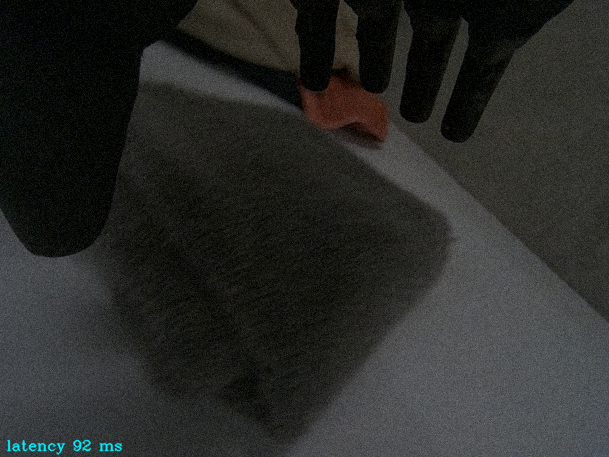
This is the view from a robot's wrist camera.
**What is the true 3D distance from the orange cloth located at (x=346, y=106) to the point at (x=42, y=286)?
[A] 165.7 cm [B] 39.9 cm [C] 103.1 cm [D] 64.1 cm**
[B] 39.9 cm

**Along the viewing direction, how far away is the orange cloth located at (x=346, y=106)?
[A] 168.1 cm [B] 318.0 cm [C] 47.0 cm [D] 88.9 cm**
[C] 47.0 cm

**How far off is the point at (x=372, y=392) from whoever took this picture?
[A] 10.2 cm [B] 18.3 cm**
[B] 18.3 cm

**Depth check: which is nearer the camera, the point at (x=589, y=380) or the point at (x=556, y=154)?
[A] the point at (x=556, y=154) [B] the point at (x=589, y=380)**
[B] the point at (x=589, y=380)

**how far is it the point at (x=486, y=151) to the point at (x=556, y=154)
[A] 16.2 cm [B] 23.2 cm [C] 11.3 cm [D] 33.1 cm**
[C] 11.3 cm

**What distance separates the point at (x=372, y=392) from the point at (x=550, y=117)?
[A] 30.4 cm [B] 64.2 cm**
[B] 64.2 cm

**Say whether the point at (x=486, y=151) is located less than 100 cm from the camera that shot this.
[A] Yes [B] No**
[A] Yes

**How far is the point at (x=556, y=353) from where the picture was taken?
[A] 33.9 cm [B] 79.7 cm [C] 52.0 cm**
[A] 33.9 cm

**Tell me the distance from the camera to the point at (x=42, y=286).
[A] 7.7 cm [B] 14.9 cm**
[B] 14.9 cm

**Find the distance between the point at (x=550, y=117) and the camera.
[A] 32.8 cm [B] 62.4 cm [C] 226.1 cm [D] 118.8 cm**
[B] 62.4 cm

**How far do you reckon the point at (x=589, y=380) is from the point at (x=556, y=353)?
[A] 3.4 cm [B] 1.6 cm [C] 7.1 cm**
[A] 3.4 cm

